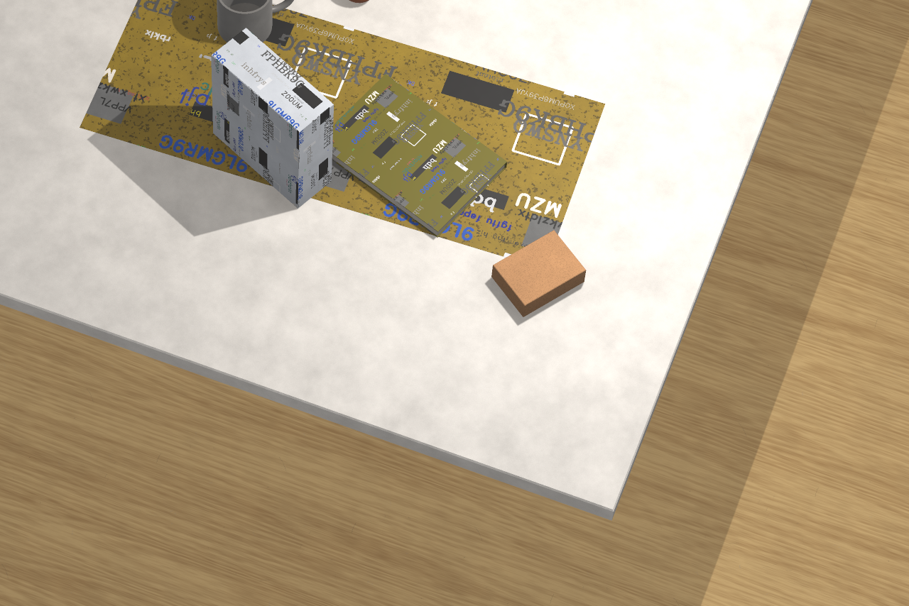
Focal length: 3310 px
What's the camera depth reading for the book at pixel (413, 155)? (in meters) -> Roughly 4.45 m from the viewpoint.
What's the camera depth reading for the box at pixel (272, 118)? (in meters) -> Roughly 4.29 m from the viewpoint.
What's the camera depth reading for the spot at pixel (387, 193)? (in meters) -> Roughly 4.42 m from the viewpoint.
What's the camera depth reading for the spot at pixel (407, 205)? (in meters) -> Roughly 4.42 m from the viewpoint.
